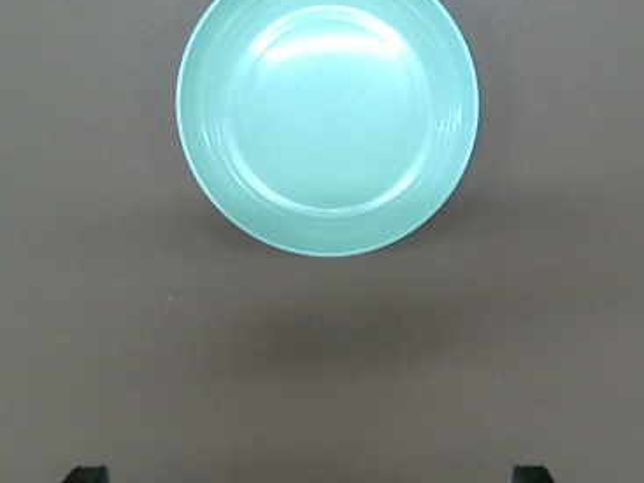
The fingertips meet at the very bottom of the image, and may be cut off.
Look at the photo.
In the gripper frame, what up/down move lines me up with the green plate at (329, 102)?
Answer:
11.8 cm up
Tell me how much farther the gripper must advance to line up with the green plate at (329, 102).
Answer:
31.2 cm
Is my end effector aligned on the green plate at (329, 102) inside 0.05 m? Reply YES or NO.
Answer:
NO
